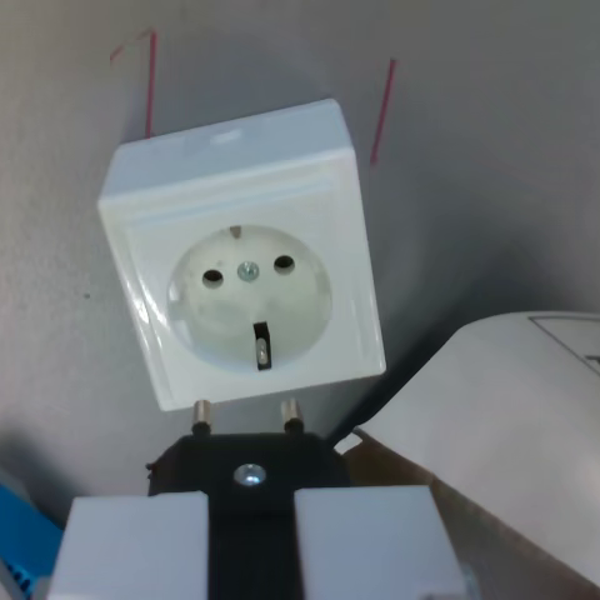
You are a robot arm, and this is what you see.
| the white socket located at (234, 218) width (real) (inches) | 2.3 |
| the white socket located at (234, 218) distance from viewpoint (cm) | 17.3 |
